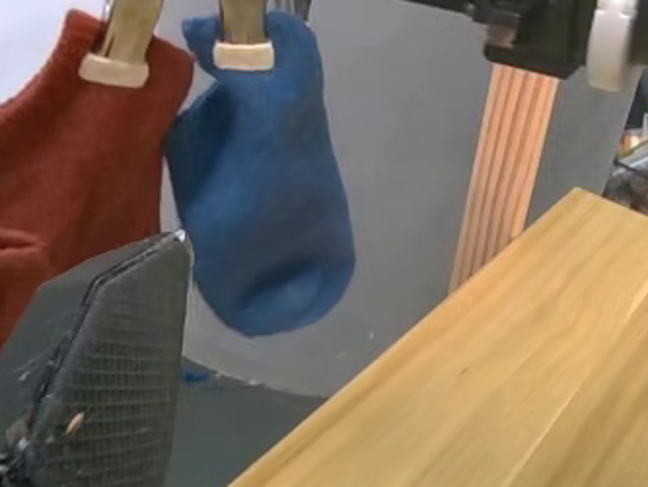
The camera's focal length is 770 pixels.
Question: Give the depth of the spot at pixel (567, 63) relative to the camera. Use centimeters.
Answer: Approximately 23.7 cm.

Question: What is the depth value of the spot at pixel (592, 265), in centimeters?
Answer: Close to 58.9 cm.

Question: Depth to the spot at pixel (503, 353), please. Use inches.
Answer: It's 19.4 in away.

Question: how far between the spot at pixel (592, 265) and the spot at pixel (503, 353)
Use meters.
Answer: It's about 0.145 m.

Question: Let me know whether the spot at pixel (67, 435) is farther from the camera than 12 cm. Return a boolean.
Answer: false

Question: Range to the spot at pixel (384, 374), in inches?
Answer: 18.3 in or so.

